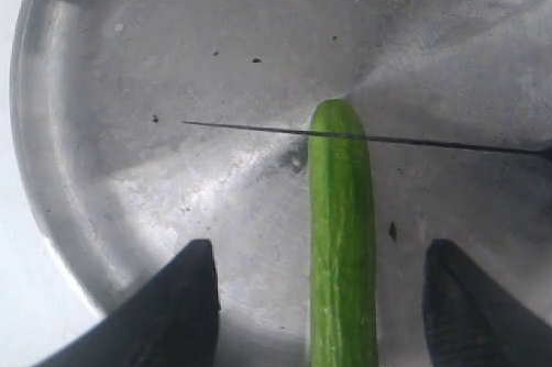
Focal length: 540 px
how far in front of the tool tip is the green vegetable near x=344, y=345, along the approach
0.047 meters.
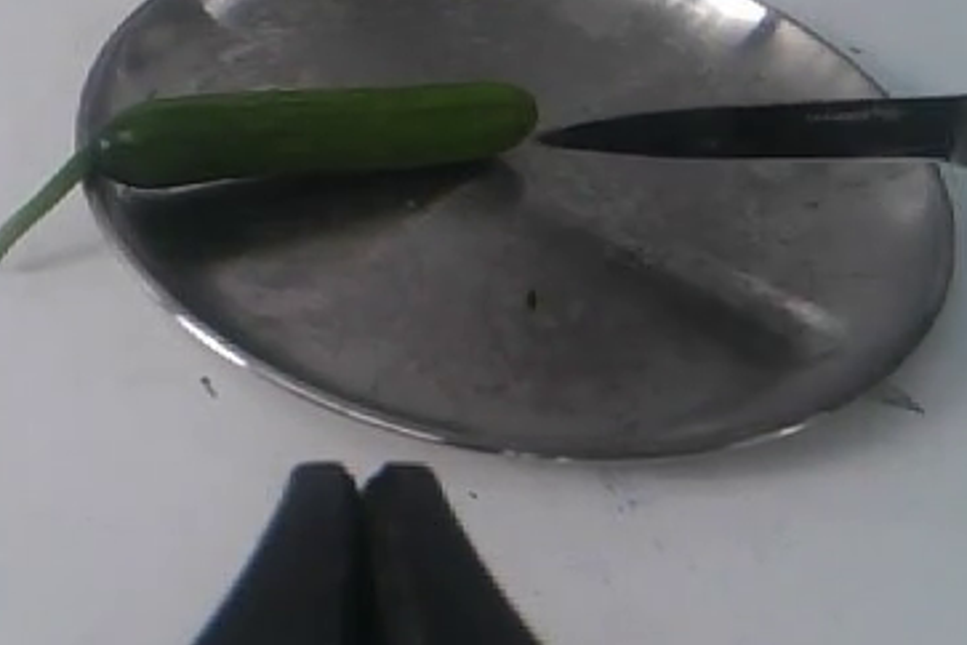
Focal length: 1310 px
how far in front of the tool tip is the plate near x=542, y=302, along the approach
0.205 meters.
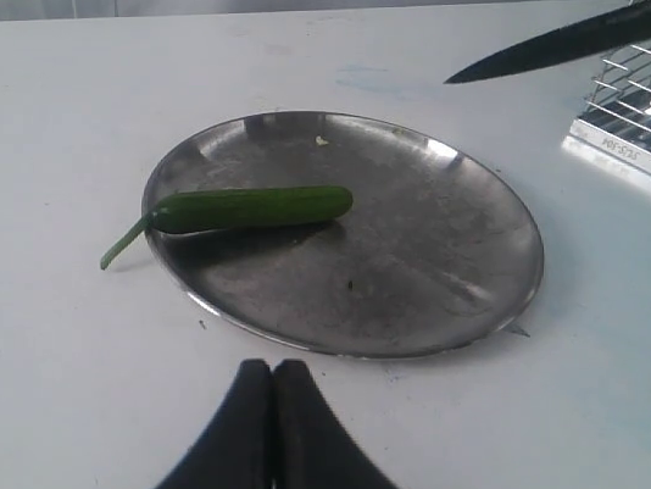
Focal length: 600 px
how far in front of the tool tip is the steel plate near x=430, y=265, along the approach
0.227 meters.
